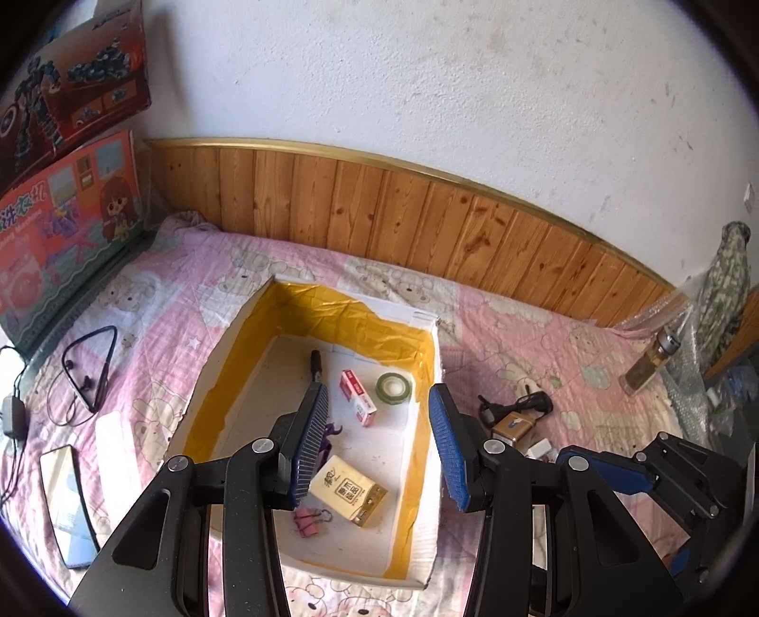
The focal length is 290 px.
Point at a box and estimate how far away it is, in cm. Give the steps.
Pixel: (354, 390)
Edges: (342, 372), (371, 421)
Span in the image = √((371 − 342)² + (421 − 372)²) = 57 px
Actual span ≈ 7.1 cm
Depth = focal length × actual span / span in the image = 290 × 7.1 / 57 = 36.1 cm
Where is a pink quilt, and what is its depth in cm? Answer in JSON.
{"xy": [172, 303], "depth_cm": 42.2}
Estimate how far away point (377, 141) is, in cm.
46.9
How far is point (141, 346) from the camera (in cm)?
34.3
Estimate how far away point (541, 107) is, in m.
0.37
